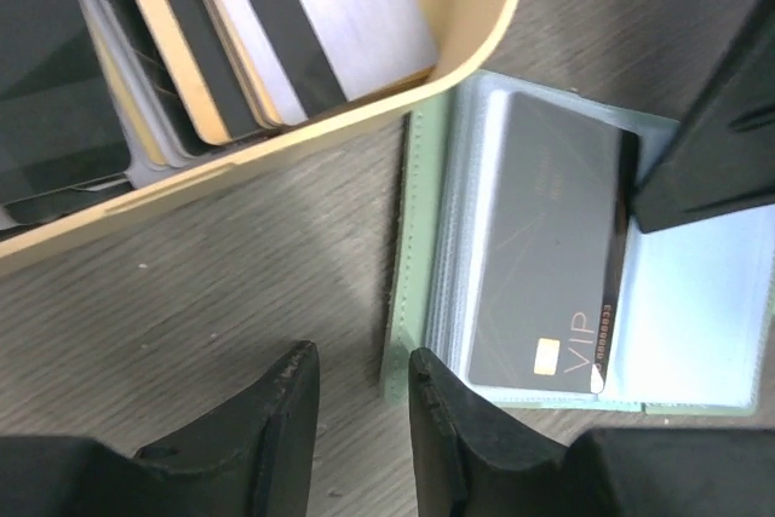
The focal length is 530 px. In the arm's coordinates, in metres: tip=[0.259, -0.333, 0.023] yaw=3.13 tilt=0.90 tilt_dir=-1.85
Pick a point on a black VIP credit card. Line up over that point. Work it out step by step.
Black VIP credit card: pixel (568, 164)
Going straight down, the gripper lands at: (354, 353)
Offset right in the picture ≈ 0.065 m
Offset up in the picture ≈ 0.058 m
Picture right, in the arm's axes = (cos(yaw), sin(yaw)) = (cos(3.13), sin(3.13)) = (-1.000, 0.012)
Picture up, in the arm's axes = (-sin(yaw), cos(yaw)) = (-0.012, -1.000)
Move = offset right × picture right + offset up × picture up = 0.065 × (-1.000, 0.012) + 0.058 × (-0.012, -1.000) = (-0.066, -0.057) m
Goal = tip + move = (0.259, -0.333) + (-0.066, -0.057) = (0.193, -0.390) m
Length of the move = √((-0.066)² + (-0.057)²) = 0.087 m
Already lined up (within 0.02 m)? 0.087 ≥ 0.02, so no
